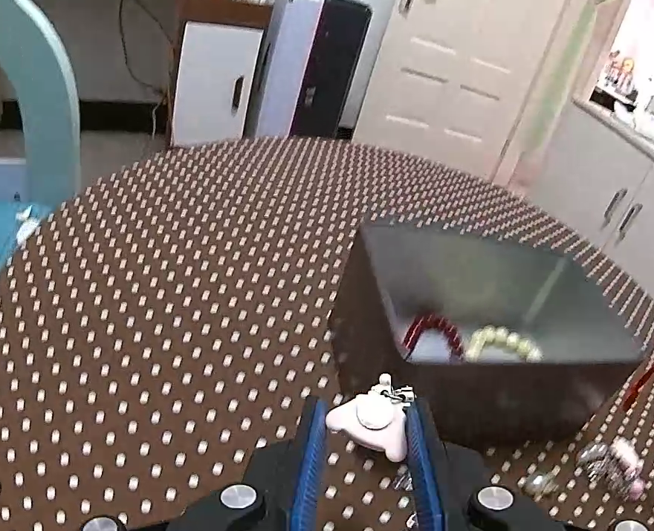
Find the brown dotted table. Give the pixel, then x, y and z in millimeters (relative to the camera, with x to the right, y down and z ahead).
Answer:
[180, 302], at (-83, 20, 247)

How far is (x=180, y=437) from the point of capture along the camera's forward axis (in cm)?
18.1

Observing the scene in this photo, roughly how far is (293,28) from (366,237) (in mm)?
1556

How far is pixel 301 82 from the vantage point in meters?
1.648

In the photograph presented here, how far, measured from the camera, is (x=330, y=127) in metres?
1.793

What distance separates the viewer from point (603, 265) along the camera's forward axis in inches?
16.52

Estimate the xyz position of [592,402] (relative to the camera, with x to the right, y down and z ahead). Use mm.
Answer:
(141, 72, 205)

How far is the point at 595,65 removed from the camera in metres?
2.111

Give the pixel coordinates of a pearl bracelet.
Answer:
[503, 343]

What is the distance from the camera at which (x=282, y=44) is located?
1541 millimetres

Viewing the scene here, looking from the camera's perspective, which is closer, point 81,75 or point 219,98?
point 219,98

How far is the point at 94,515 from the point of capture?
0.467ft

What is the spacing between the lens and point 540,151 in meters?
2.355

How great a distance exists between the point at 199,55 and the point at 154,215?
1300 millimetres

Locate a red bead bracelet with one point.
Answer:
(429,324)

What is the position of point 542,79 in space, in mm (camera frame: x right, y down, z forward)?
(1114, -1011, 2080)

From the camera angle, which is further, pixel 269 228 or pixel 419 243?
pixel 269 228

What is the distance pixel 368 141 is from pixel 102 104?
1.349 metres

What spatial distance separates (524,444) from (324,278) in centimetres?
16.0

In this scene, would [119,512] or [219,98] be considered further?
[219,98]

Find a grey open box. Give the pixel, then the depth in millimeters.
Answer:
(514, 272), 264 millimeters
